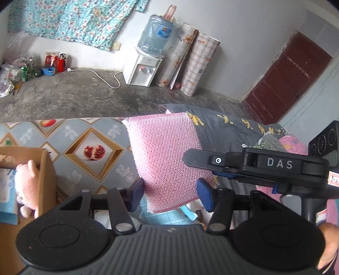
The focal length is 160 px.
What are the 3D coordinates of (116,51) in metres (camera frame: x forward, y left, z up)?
(1.360, 0.574, 0.965)

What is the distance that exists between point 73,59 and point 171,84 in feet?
3.765

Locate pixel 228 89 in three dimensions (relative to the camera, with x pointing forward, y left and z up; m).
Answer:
(2.325, -0.917, 0.898)

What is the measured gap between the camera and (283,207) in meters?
0.069

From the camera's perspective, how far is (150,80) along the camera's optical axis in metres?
1.536

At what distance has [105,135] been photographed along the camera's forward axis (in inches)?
17.14

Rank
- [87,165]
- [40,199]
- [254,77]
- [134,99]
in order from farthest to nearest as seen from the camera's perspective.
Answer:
[254,77] → [134,99] → [87,165] → [40,199]

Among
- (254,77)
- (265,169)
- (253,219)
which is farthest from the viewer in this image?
(254,77)

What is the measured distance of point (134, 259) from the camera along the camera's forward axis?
42mm

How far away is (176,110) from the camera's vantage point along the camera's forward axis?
557mm

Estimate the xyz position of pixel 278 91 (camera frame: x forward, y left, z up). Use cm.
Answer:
(204.4, -174.1, 87.1)

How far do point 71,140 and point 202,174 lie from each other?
37.5cm

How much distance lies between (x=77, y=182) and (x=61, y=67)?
4.878 feet

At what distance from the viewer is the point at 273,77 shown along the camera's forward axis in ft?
6.782

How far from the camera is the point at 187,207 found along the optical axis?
358mm

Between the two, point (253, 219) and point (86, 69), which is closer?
point (253, 219)

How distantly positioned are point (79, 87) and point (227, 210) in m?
1.499

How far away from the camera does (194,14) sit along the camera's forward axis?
1242 mm

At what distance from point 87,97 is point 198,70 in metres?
1.173

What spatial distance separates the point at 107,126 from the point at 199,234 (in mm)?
464

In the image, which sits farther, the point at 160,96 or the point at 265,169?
the point at 160,96

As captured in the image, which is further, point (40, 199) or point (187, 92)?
point (187, 92)

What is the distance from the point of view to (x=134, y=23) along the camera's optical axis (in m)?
1.160
